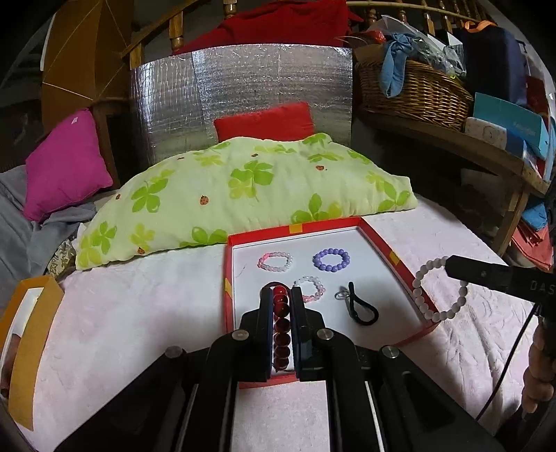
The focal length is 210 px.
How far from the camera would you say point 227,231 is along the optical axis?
40.2 cm

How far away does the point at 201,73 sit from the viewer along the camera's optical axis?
66.6 cm

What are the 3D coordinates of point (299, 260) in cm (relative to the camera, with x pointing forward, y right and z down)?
(35.3, 3.7, 3.7)

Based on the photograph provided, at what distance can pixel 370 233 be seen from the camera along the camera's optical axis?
14.96 inches

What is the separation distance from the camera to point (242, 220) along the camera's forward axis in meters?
0.408

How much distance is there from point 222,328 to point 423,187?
1.036 meters

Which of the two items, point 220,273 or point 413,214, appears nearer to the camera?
point 220,273

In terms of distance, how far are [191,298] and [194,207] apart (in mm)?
180

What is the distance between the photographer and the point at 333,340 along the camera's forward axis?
0.073 metres

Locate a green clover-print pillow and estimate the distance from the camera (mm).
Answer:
[243,195], 414 mm

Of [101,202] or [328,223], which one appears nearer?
[328,223]

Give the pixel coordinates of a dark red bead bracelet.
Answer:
[280, 327]

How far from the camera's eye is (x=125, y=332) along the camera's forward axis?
23.8 centimetres

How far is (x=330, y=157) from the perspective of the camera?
19.20 inches

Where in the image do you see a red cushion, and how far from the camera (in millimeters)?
(264,120), 787 millimeters

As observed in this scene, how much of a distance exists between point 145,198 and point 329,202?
0.397 metres

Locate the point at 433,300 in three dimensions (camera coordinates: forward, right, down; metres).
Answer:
(0.263, 0.247, 0.098)

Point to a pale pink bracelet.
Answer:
[310, 289]

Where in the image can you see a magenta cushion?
[66,163]

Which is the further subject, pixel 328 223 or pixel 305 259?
pixel 328 223

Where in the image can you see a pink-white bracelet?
(275,261)

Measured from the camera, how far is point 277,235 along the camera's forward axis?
0.402 metres

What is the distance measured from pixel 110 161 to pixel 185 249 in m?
0.619
